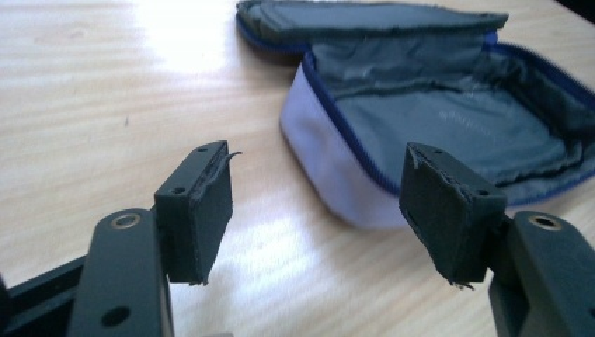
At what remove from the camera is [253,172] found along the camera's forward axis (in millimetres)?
169

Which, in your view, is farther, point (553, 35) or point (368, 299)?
point (553, 35)

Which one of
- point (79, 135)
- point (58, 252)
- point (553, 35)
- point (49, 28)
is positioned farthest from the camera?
point (553, 35)

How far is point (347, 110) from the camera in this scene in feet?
0.657

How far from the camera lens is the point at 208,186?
7.1cm

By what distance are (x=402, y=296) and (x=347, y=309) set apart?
2.9 cm

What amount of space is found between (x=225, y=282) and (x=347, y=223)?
0.068 meters

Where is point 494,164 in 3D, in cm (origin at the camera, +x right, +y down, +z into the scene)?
(13.1, -0.3, 20.1)

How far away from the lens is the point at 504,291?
2.27 inches

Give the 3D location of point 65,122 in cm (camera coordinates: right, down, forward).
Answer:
(-12.6, -2.5, 16.3)

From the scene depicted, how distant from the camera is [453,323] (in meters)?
0.143

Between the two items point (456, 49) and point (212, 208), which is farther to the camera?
point (456, 49)

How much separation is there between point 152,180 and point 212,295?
66 mm

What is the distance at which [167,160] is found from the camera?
162 millimetres

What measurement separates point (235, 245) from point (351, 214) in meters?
0.058

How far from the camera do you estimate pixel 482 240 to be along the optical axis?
61 mm

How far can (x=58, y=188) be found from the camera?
14.2 centimetres
